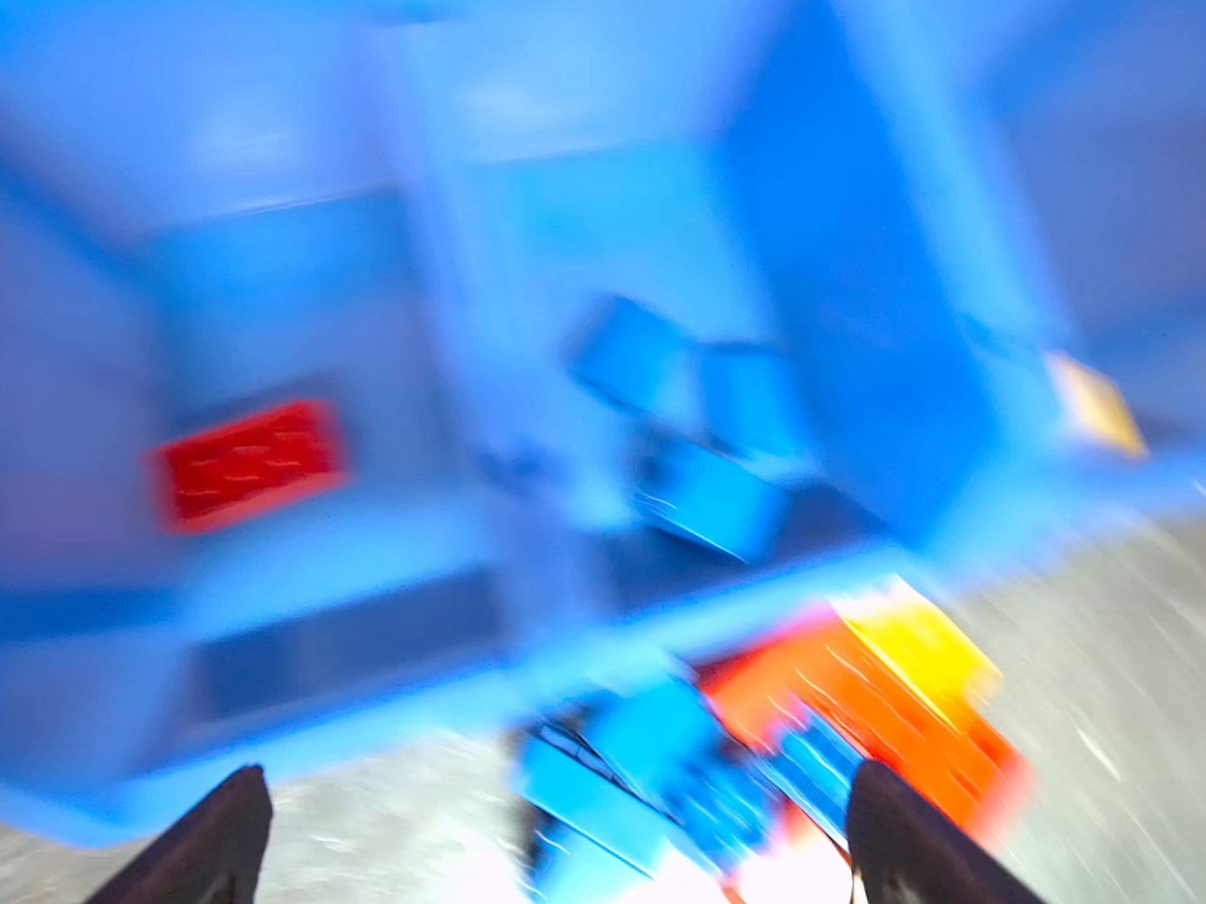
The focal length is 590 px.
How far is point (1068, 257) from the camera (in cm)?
29.0
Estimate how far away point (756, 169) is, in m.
0.270
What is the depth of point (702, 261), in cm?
29.1
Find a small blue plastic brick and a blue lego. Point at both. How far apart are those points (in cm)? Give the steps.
Small blue plastic brick: pixel (624, 366), depth ≈ 26.2 cm
Blue lego: pixel (751, 402), depth ≈ 26.5 cm
Difference in the image plane ≈ 6.0 cm
Depth difference = 26.5 − 26.2 = 0.3 cm
Straight-line distance = √(difference in the image plane² + depth difference²) = √(6.0² + 0.3²) = 6.0 cm
